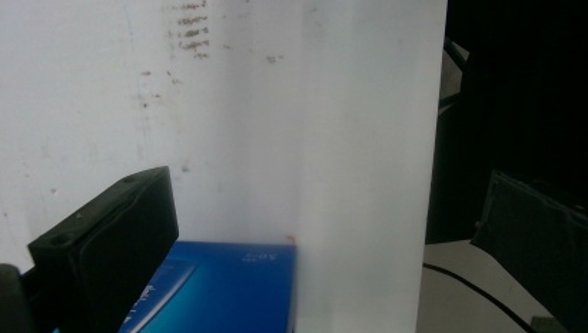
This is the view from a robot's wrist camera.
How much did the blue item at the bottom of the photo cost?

Can't tell from the photo.

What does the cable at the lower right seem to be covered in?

It seems to be covered in black plastic or rubber.

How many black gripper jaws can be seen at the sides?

Two.

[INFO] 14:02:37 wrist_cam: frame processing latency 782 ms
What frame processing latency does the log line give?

The log line gives a latency of 782 ms.

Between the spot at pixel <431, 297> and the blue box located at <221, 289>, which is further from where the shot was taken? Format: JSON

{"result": "spot at pixel <431, 297>"}

